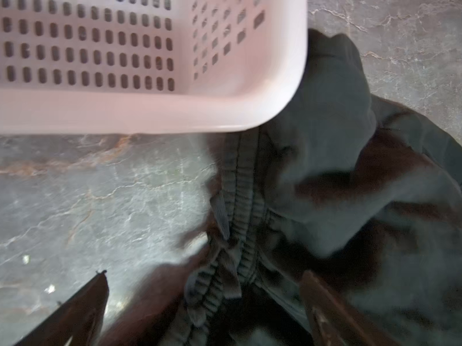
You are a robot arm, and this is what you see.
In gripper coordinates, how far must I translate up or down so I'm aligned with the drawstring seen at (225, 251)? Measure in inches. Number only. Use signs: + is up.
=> -2.2
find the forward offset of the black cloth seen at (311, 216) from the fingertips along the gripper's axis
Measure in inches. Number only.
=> 2.3
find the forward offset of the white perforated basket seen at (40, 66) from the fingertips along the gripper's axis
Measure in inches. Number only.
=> 4.3
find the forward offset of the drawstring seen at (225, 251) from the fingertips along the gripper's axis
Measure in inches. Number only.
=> 2.7
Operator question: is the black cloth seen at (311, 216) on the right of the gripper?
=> Yes.
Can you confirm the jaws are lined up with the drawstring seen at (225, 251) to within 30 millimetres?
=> No.
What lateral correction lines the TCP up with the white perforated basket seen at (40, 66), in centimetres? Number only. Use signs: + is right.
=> -12.4
